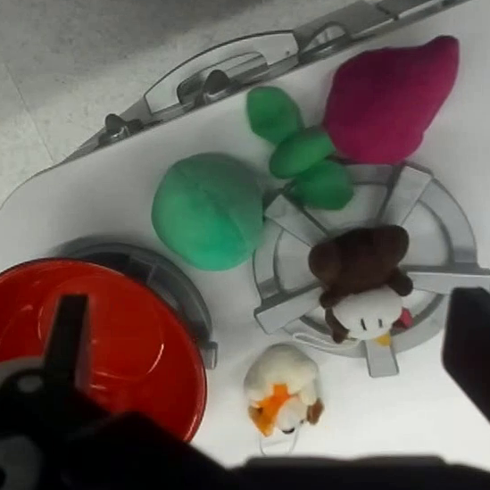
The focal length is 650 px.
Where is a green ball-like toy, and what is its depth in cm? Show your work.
Location: (207, 214)
Endpoints: (207, 153), (207, 269)
Size in pixels = 269 - 153 = 116 px
Actual size ≈ 7.0 cm
Distance = focal length * actual size / size in pixels = 650 * 7.0 / 116 = 39.2 cm
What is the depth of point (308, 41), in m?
0.424
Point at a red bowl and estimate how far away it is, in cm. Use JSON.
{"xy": [147, 375], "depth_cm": 45.6}
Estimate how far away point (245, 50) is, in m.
0.480
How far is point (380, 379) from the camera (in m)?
0.440
